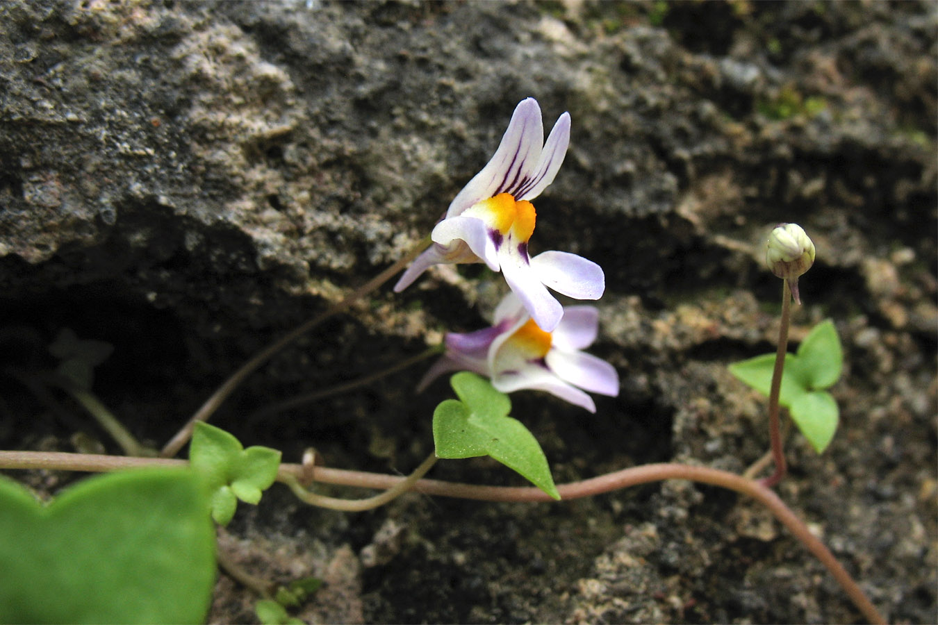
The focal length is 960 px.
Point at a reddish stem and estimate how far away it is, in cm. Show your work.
Location: (777, 393)
Edge pixels: (771, 486), (786, 280)
Size in pixels = √((786 - 771)² + (486 - 280)²) = 207 px
True size ≈ 1.2 cm
Depth = focal length × true size / size in pixels = 960 × 1.2 / 207 = 5.6 cm
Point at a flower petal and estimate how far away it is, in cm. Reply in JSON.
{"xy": [506, 158], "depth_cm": 5.1}
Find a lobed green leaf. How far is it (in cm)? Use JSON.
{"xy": [488, 431], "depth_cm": 5.2}
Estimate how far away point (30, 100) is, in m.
0.051
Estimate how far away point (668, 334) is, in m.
0.065
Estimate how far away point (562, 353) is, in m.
0.060
